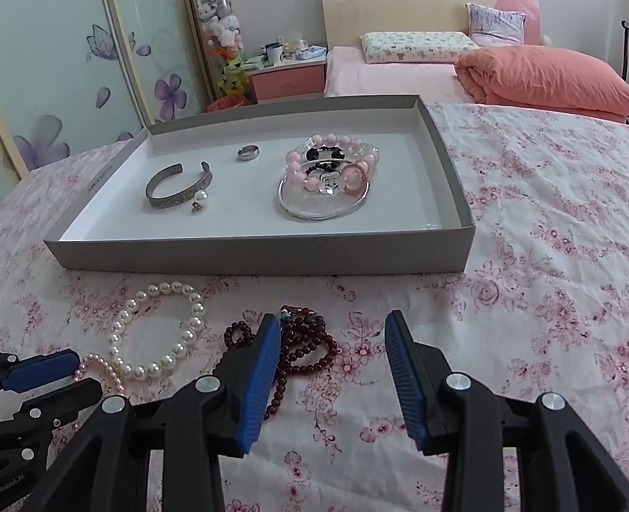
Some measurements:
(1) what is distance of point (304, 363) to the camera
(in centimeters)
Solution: Close to 15.5 cm.
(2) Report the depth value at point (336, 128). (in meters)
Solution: Estimated at 0.317 m.
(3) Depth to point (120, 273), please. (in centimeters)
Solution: It's about 22.0 cm away.
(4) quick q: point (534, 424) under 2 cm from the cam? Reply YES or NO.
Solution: NO
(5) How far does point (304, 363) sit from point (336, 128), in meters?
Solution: Roughly 0.246 m.
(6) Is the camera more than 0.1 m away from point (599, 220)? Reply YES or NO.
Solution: YES
